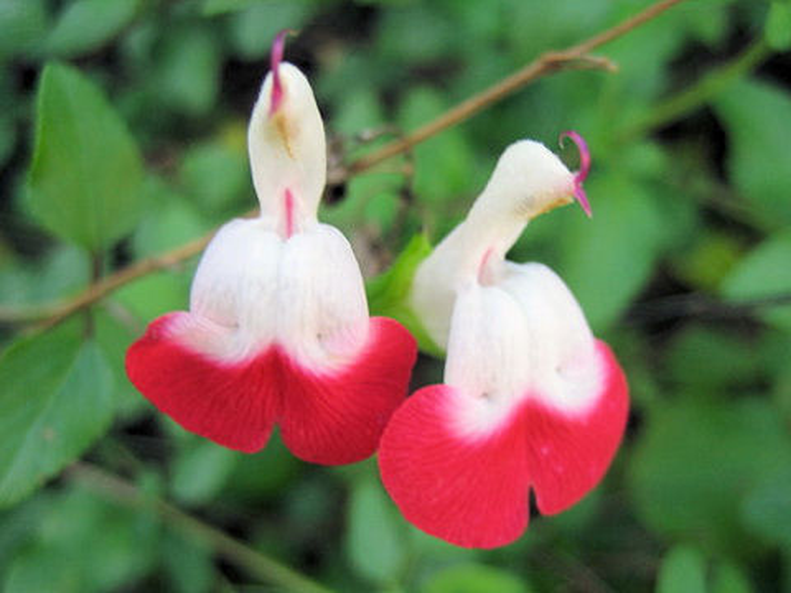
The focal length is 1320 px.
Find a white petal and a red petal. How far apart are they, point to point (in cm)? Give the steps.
White petal: at (488, 231), depth ≈ 8.6 cm
Red petal: at (498, 462), depth ≈ 8.0 cm
Difference in the image plane ≈ 1.4 cm
Depth difference = 8.6 − 8.0 = 0.6 cm
Straight-line distance = √(difference in the image plane² + depth difference²) = √(1.4² + 0.6²) = 1.5 cm
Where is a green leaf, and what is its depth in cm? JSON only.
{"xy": [83, 163], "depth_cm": 10.2}
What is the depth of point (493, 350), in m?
0.081
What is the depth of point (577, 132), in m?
0.130
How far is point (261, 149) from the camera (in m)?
0.084
